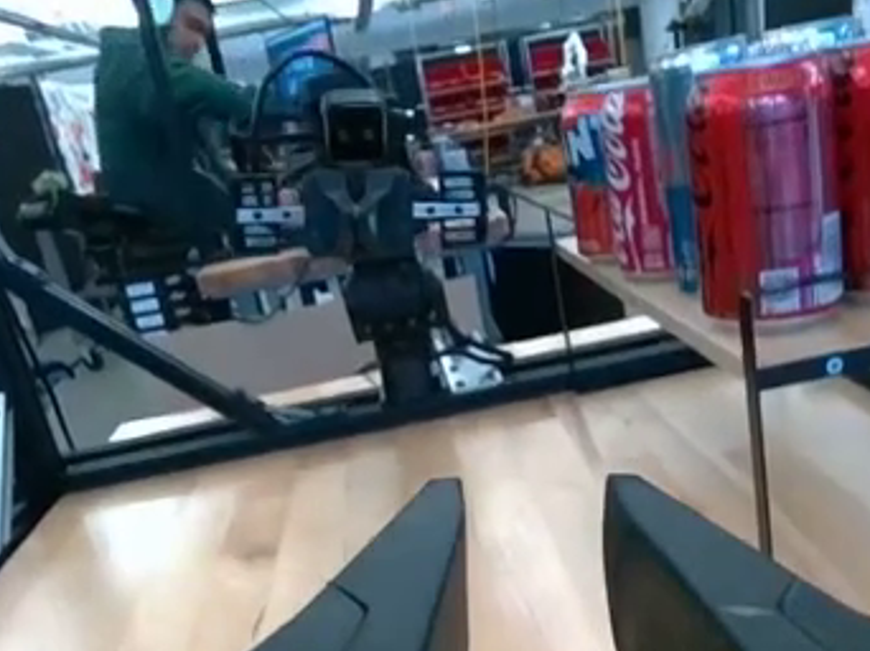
| the red cola can seen at column 764, row 100 depth estimate | 35.6 cm |
| the red cola can seen at column 764, row 100 left or right of hand | right |
| the red cola can seen at column 764, row 100 vertical misalignment, end effector frame | 4.7 cm up |
